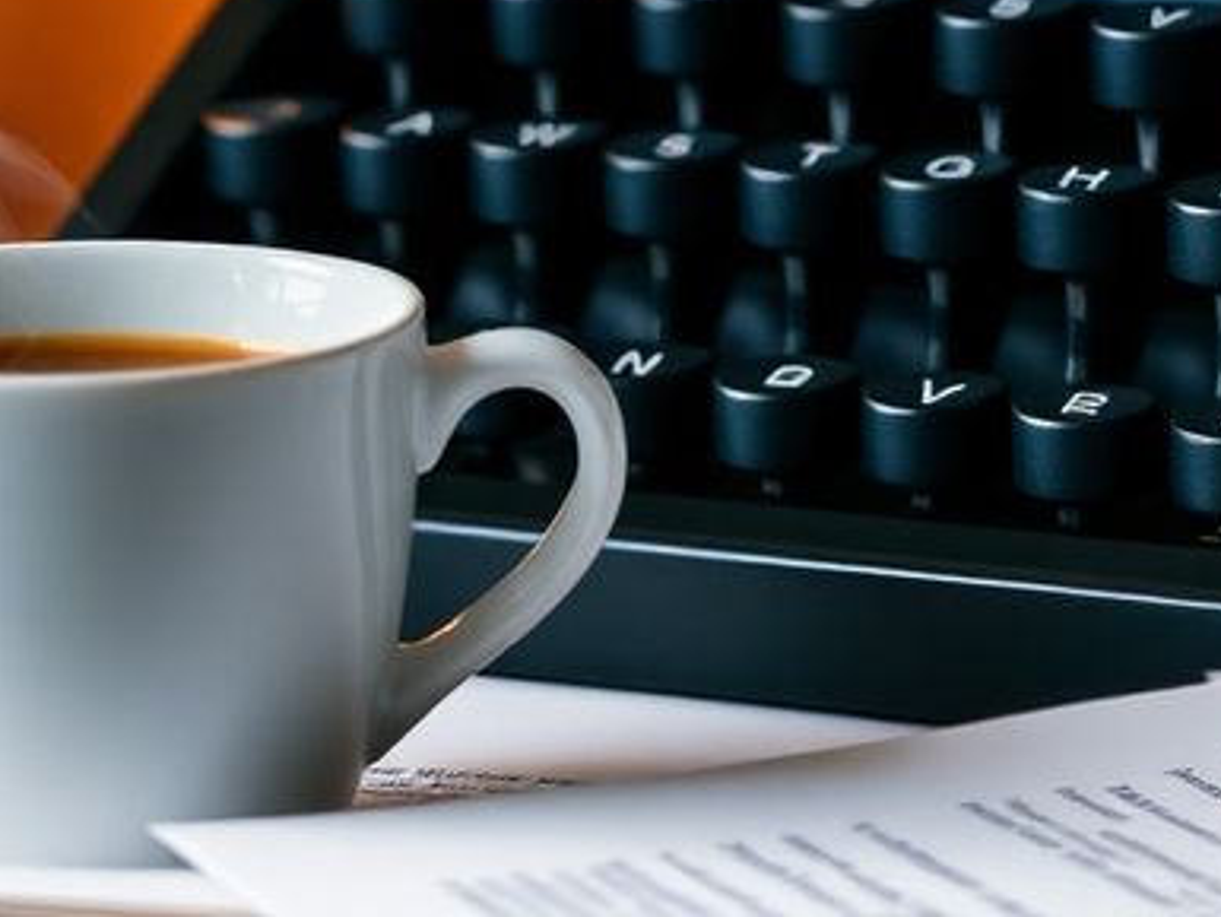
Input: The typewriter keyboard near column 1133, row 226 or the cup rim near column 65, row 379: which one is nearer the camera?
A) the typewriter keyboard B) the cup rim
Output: B
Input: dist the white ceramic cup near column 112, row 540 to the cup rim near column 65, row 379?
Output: 21 mm.
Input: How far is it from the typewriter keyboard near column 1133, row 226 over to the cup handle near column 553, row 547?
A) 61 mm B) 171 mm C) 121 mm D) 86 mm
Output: C
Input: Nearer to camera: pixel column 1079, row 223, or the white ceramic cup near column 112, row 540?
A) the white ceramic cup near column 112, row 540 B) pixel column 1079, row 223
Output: A
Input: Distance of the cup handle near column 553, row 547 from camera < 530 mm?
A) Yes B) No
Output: B
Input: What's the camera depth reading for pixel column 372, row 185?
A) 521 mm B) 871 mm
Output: B
